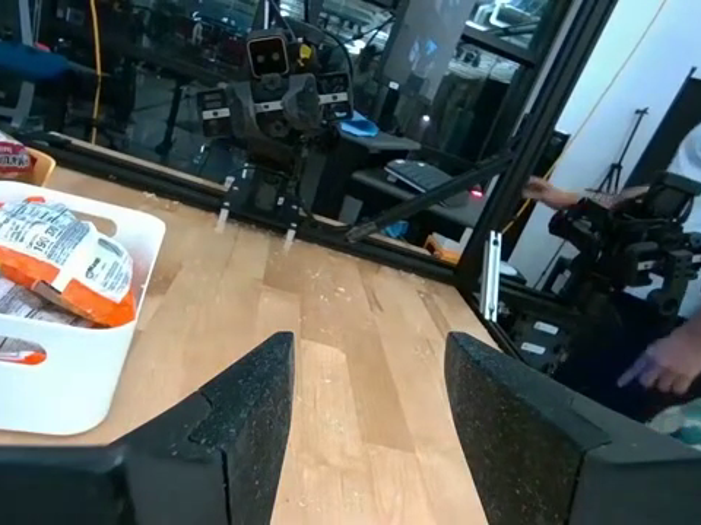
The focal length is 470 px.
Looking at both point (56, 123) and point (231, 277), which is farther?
point (56, 123)

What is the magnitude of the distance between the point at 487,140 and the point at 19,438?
3.606m

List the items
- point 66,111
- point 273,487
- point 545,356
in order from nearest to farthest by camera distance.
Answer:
point 273,487 < point 545,356 < point 66,111

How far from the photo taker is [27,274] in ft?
0.880

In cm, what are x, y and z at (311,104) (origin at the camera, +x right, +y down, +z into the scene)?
(-4.5, -18.1, 54.0)

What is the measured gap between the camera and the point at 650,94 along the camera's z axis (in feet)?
10.049

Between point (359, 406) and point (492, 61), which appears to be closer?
point (359, 406)

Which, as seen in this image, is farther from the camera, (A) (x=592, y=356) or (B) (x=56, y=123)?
(B) (x=56, y=123)

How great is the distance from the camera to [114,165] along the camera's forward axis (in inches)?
27.91

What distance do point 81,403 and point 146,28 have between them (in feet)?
10.296

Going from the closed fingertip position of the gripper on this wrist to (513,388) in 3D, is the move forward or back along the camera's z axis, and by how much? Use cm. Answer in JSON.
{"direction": "back", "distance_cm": 3.3}

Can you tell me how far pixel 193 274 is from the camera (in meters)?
0.512

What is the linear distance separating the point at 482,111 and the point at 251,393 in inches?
145.33

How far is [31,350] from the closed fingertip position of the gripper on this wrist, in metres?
0.234

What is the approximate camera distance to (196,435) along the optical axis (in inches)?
2.32

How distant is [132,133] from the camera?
3058 mm

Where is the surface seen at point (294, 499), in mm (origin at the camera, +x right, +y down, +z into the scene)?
(-36, 149, 292)

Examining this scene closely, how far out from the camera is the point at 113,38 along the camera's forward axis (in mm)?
2772

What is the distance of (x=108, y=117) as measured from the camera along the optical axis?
297.0 centimetres

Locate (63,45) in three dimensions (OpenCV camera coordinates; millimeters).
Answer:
(-1605, -1212, 2541)

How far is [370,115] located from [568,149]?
2523 mm

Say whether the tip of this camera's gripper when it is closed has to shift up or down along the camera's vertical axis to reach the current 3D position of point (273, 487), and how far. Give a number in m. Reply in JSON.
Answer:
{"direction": "down", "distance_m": 0.021}

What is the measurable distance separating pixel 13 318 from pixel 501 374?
9.47 inches

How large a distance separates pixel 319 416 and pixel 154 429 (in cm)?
32.9

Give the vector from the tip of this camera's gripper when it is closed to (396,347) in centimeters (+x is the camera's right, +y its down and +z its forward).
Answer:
(4.7, 7.6, 42.3)

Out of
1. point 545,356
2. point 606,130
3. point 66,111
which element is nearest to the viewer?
point 545,356

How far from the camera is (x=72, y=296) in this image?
280mm
